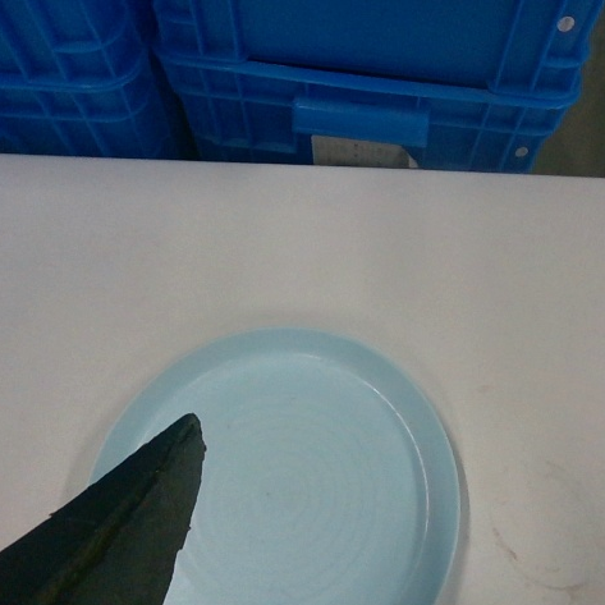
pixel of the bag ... no bag in view
